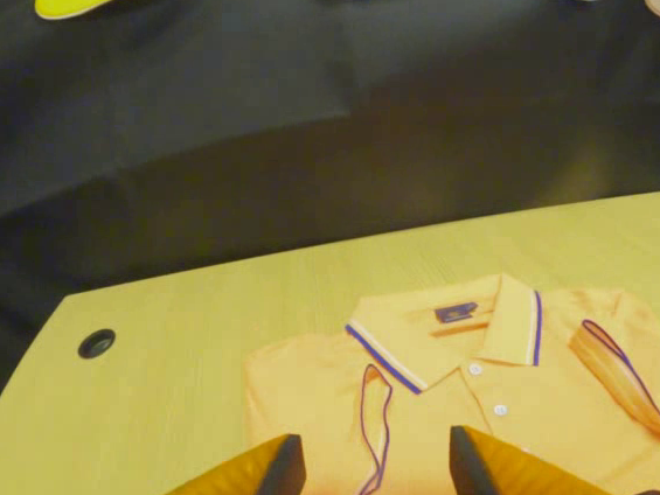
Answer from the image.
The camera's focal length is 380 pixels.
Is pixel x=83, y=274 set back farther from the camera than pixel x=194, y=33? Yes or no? yes
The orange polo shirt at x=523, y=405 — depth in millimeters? about 223 mm
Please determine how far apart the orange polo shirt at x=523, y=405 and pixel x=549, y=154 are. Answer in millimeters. about 426 mm
